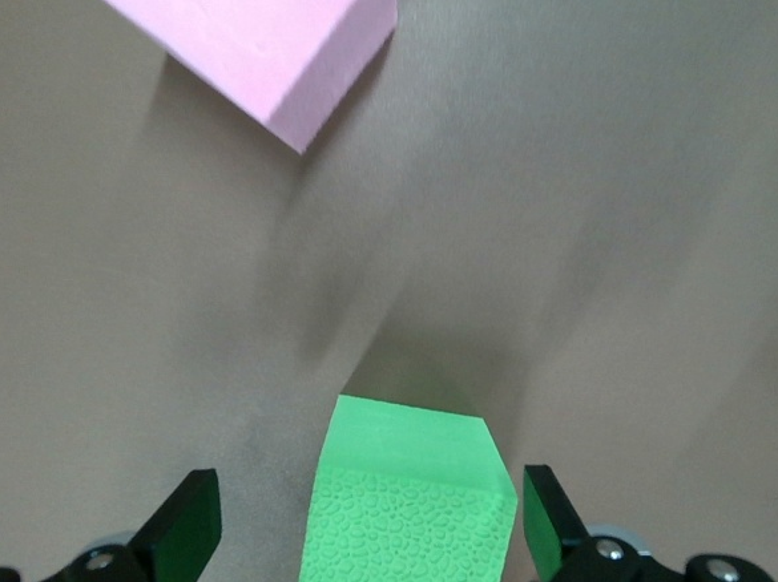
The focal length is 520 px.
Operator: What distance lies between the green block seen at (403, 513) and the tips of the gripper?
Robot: About 17 mm
